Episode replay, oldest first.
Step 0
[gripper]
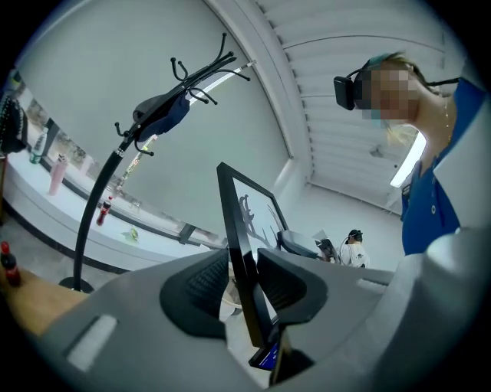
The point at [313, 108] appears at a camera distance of 1372 millimetres.
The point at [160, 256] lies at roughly 816 millimetres from the camera.
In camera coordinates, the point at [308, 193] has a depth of 2697 millimetres.
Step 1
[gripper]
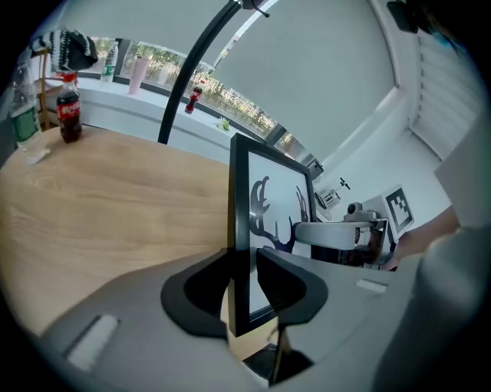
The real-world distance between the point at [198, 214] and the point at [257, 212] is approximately 159 millimetres.
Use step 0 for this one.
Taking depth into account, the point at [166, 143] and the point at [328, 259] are 1142 millimetres apart.
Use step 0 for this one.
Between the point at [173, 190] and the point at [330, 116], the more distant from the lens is the point at [330, 116].
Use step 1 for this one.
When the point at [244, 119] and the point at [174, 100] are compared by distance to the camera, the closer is the point at [174, 100].
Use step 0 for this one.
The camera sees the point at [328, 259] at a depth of 178 millimetres.
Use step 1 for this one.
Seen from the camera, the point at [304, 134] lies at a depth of 1122 millimetres.
